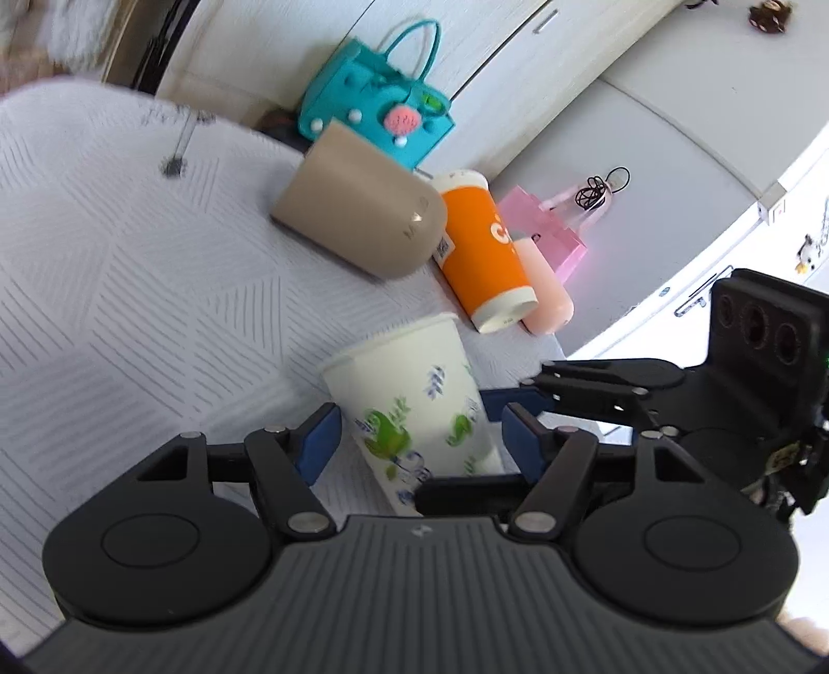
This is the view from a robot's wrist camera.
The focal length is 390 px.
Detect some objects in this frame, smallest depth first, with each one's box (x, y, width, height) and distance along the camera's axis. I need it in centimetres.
1. beige cup: [271, 120, 176, 158], 21.1 cm
2. orange paper cup: [432, 170, 106, 163], 31.2 cm
3. pink cup: [510, 230, 64, 105], 38.6 cm
4. teal handbag: [298, 19, 156, 150], 69.6 cm
5. white cabinet: [349, 0, 195, 97], 75.1 cm
6. white cabinet: [421, 0, 256, 178], 83.4 cm
7. pink bag: [497, 185, 114, 98], 91.6 cm

